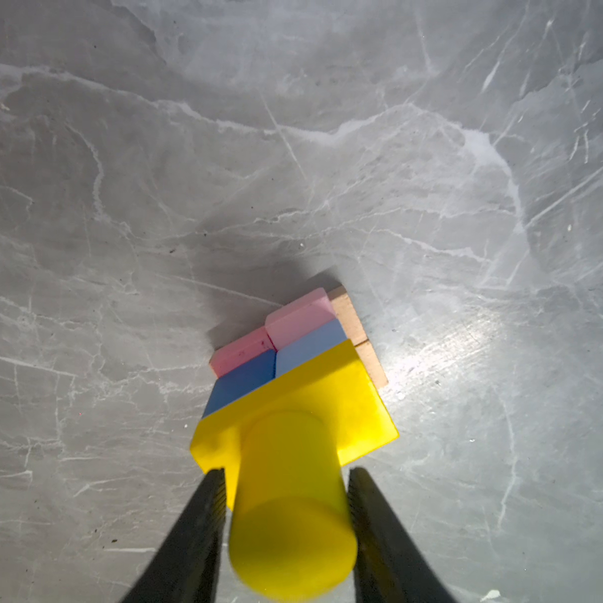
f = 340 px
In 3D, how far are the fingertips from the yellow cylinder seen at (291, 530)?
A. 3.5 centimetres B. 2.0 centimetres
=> B
